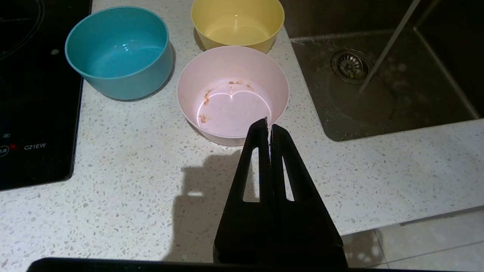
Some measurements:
If you guide a person sharing the camera's view toward the light blue bowl seen at <118, 47> by clock directions, with 12 straight ahead, is it closer to 9 o'clock or 3 o'clock?
(A) 9 o'clock
(B) 3 o'clock
A
If the camera pans right, does the drain strainer leave the frame earlier or later than whatever is at the centre right now?
(A) later
(B) earlier
A
If this photo were printed on thin paper and viewed from the front, which side would the drain strainer be on, right or left?
(A) left
(B) right
B
